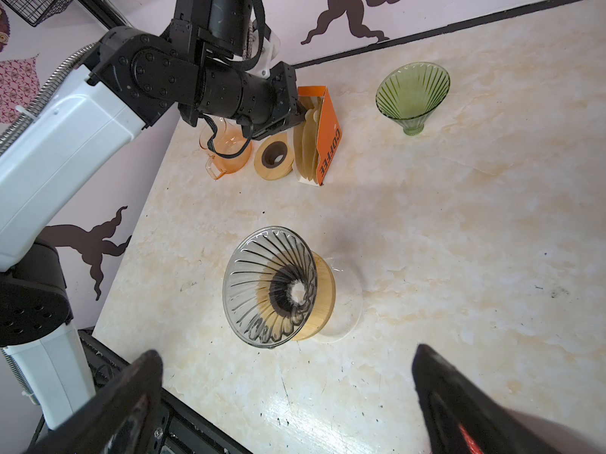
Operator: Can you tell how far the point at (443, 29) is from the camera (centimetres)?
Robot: 49.2 centimetres
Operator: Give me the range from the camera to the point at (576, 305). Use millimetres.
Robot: 299 millimetres
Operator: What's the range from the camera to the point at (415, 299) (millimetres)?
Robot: 360 millimetres
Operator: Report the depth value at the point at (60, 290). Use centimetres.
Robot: 25.0 centimetres
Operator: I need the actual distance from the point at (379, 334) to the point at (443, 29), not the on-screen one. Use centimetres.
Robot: 53.5 centimetres
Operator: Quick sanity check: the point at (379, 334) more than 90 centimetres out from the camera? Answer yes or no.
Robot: no
